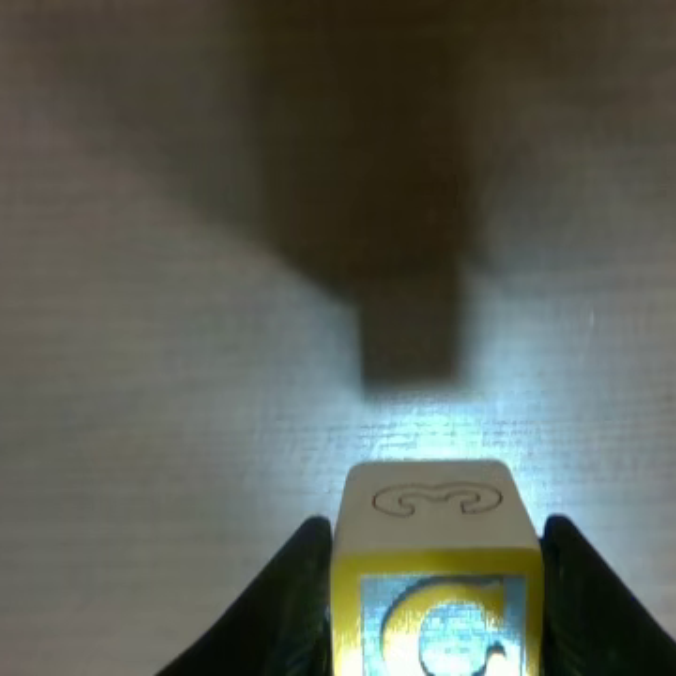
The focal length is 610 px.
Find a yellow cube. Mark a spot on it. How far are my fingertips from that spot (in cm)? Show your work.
Where the fingertips would meet: at (418, 554), depth ≈ 9.5 cm
Yellow cube: at (434, 590), depth ≈ 8.0 cm
Ahead = object depth − fingertip depth = 8.0 − 9.5 = -1.5 cm
Right of the fingertips ≈ 0.2 cm
Down from the fingertips ≈ -0.1 cm
Straight-line distance = √(ahead² + right² + down²) = √((-1.5)² + 0.2² + (-0.1)²) = 1.5 cm
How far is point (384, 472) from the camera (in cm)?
10.6
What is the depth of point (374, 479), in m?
0.103
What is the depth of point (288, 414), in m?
0.142
